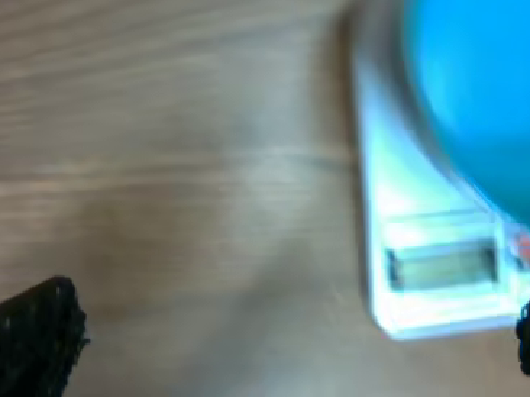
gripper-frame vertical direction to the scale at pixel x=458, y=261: down
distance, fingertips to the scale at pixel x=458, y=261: 18 cm
